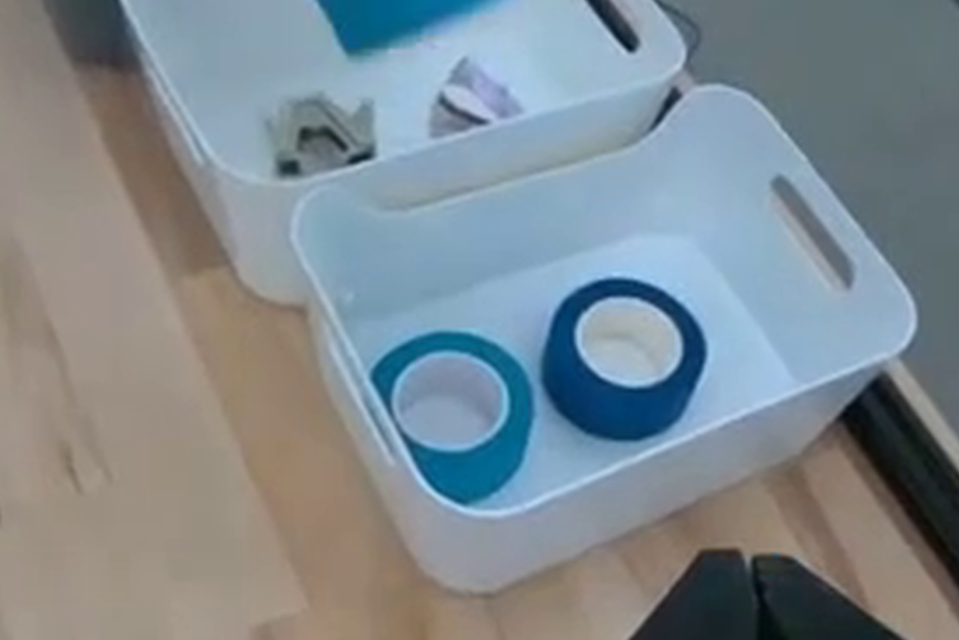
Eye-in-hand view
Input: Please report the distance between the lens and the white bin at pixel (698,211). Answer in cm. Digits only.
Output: 49.1
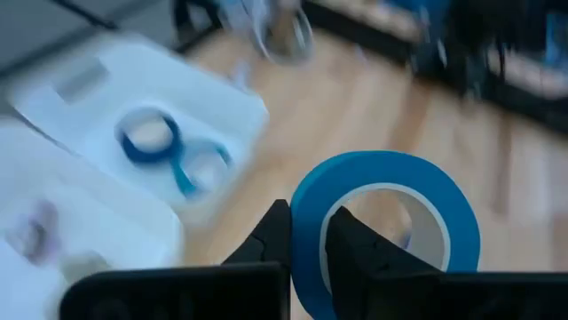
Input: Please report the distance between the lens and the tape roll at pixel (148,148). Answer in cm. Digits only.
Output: 30.0
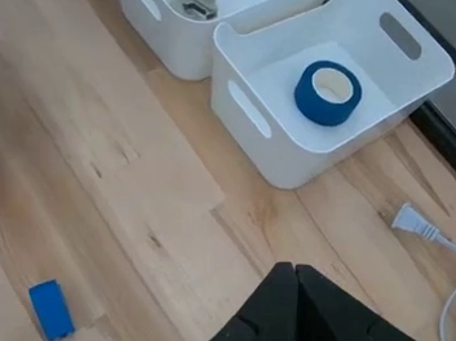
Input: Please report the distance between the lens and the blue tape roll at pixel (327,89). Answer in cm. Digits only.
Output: 40.8
